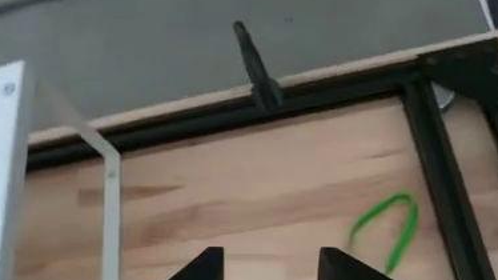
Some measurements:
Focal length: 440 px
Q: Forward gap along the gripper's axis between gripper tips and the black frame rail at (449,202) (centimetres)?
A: Looks like 19.8 cm.
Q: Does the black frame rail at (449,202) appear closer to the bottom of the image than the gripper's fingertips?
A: No.
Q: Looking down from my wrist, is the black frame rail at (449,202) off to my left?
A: No
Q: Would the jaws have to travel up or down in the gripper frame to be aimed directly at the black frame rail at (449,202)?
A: It's down in the gripper's frame.
